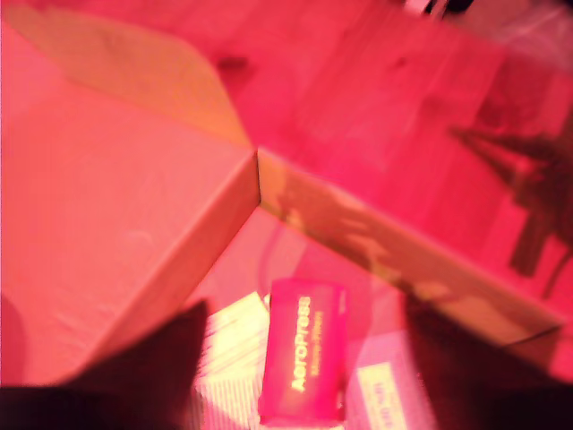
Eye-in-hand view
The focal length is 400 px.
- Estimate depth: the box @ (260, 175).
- 11.1 inches
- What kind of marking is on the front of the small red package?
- It has pale yellowish lettering printed on it.
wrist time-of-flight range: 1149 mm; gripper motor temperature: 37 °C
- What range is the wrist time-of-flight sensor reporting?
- 1149 mm
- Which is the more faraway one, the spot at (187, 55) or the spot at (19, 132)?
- the spot at (19, 132)
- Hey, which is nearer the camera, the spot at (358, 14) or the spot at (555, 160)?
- the spot at (555, 160)
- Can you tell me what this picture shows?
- A pink-tinted view looks down into an open cardboard box holding a small AeroPress package and some printed papers or packets, with a wooden-looking floor beyond it.
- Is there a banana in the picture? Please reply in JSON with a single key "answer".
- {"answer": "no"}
